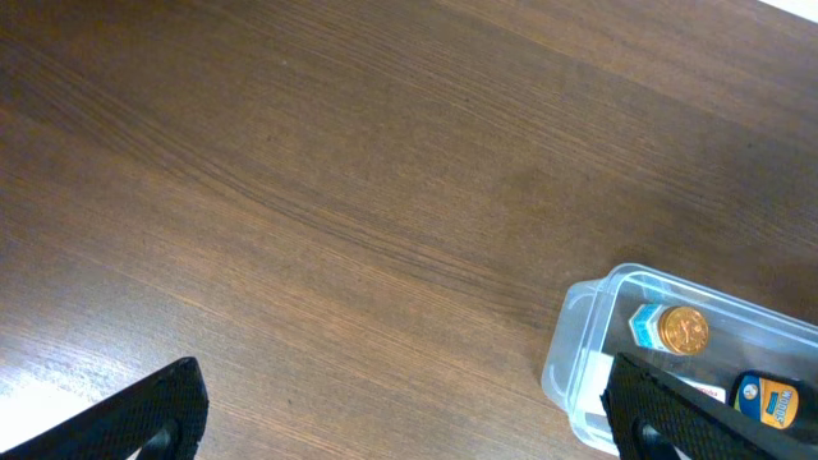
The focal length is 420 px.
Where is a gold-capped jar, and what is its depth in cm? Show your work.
Pixel: (676, 329)
Opposite edges: (657, 330), (708, 330)
Size in the image = 708 - 657 = 51 px
Physical size ≈ 4.2 cm
Depth = focal length · physical size / size in the image = 420 · 4.2 / 51 = 34.6 cm
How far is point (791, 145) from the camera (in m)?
0.43
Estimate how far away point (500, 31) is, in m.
0.43
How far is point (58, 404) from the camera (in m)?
0.36
